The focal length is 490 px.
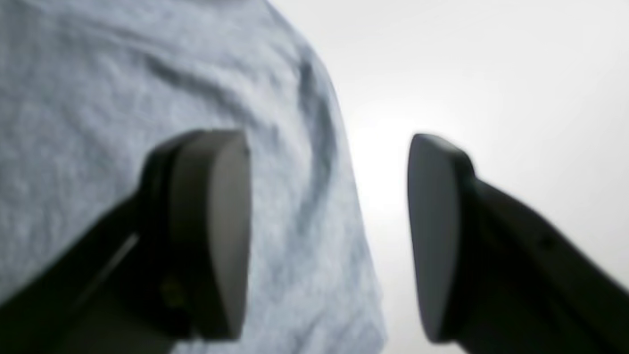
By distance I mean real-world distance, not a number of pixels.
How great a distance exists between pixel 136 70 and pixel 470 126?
0.743 ft

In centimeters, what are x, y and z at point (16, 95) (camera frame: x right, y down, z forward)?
(-13.7, -3.7, 23.2)

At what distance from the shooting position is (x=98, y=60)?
0.253 metres

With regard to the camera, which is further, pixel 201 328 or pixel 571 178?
pixel 571 178

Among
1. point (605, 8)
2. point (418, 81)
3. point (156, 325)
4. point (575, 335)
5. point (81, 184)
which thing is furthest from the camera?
point (605, 8)

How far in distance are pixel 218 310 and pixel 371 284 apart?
0.200 meters

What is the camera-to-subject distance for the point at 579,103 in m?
0.419

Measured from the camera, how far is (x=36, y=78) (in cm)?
23.8

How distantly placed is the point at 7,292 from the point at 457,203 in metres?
0.201

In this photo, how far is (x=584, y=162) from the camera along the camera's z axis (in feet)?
1.303

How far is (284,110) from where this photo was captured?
291 millimetres

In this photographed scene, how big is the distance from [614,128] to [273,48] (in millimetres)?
322

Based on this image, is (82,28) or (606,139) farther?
(606,139)

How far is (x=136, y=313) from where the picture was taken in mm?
82

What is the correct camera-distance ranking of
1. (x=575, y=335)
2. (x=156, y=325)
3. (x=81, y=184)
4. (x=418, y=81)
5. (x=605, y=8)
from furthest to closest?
(x=605, y=8) → (x=418, y=81) → (x=81, y=184) → (x=156, y=325) → (x=575, y=335)

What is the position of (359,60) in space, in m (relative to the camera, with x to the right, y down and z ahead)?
(0.030, -0.077, 0.327)

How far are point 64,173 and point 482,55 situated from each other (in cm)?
30.4

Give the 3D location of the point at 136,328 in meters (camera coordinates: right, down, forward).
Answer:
(-0.030, 0.026, 0.082)

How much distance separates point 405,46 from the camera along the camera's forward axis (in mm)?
349

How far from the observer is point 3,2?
0.797ft

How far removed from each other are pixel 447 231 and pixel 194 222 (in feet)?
0.150

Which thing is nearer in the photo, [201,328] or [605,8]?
[201,328]

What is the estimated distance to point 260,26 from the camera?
0.302m
